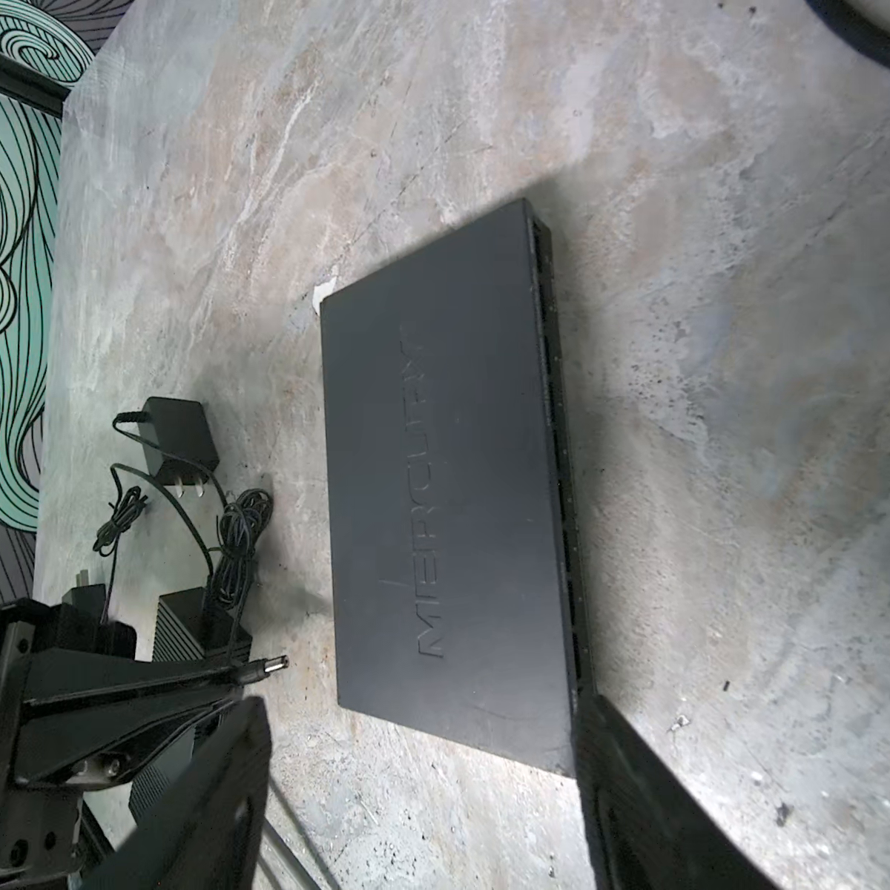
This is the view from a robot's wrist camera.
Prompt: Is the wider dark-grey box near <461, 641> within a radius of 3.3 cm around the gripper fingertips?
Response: no

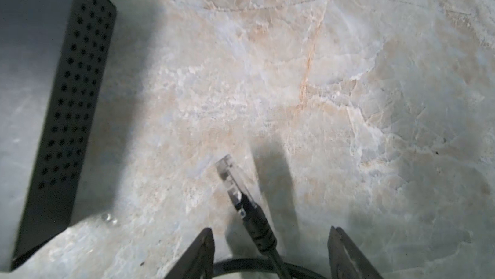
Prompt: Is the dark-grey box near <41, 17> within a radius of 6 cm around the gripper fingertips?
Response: no

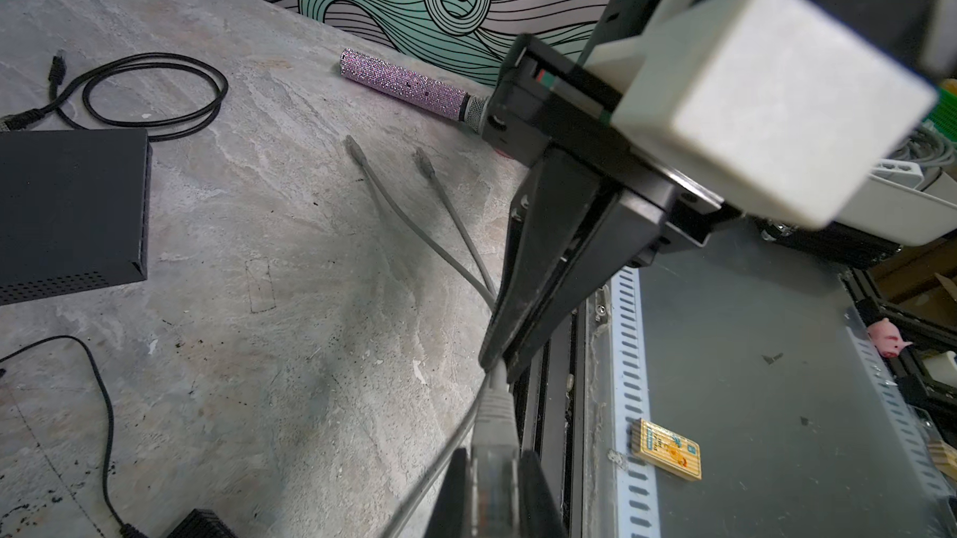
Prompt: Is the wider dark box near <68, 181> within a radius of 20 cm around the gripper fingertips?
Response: no

